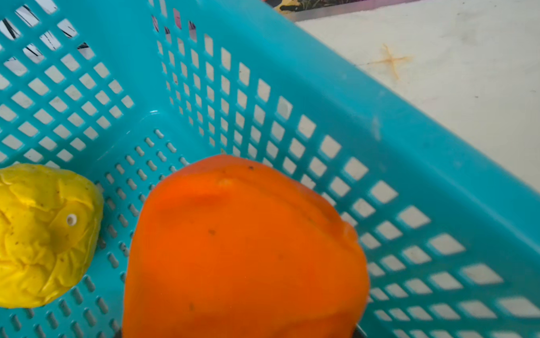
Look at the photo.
Operator: Say which is more distant from the camera: the spot at pixel [437, 10] or the spot at pixel [320, 50]. Answer in a sentence.
Robot: Between the spot at pixel [437, 10] and the spot at pixel [320, 50], the more distant from the lens is the spot at pixel [437, 10].
Operator: Estimate, in the real 3D scene, the distance from the spot at pixel [412, 45] to the spot at pixel [437, 10]. Answer in a sentence.
Robot: Between the spot at pixel [412, 45] and the spot at pixel [437, 10], the distance is 1.6 in.
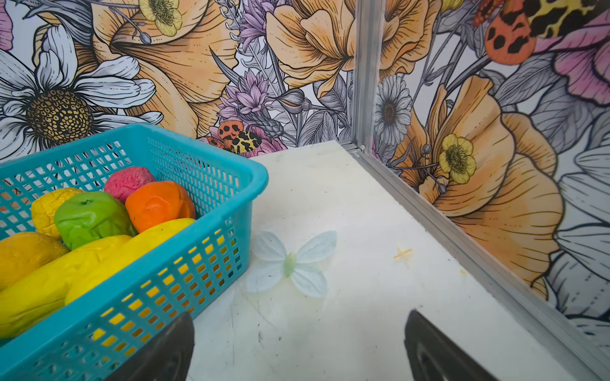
Operator: Say which is more distant from the camera: the spot at pixel [128, 253] or the spot at pixel [103, 129]. Answer in a sentence.
Robot: Between the spot at pixel [128, 253] and the spot at pixel [103, 129], the more distant from the lens is the spot at pixel [103, 129].
Operator: Estimate, in the real 3D scene, the distance from the spot at pixel [277, 338] to the spot at pixel [102, 43]. Answer in a sentence.
Robot: Between the spot at pixel [277, 338] and the spot at pixel [102, 43], the distance is 18.9 in.
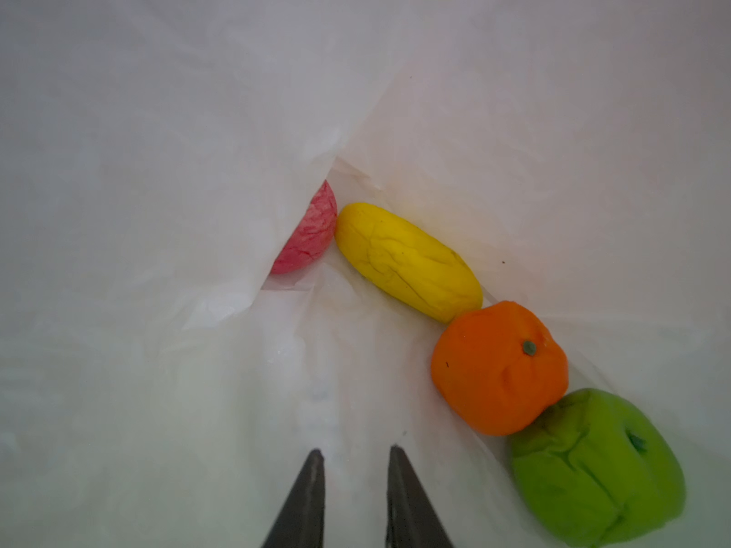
Operator: Say which is more distant from the camera: the spot at pixel [473, 467] or the spot at pixel [247, 451]. Answer in a sentence.
Robot: Between the spot at pixel [473, 467] and the spot at pixel [247, 451], the more distant from the lens is the spot at pixel [473, 467].
Operator: Estimate, in the real 3D scene, the distance from the spot at pixel [241, 467] to the spot at pixel [78, 430]. Answer in a sentence.
Robot: Between the spot at pixel [241, 467] and the spot at pixel [78, 430], the distance is 3.3 in.
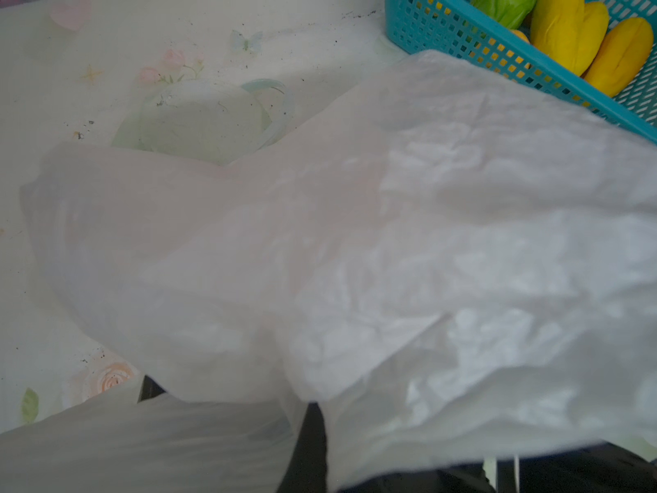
Operator: Estimate, in the real 3D scene, the distance from the spot at pixel [571, 42] to the spot at pixel [17, 57]. Answer in a sentence.
Robot: Between the spot at pixel [571, 42] and the spot at pixel [17, 57], the distance is 26.5 in.
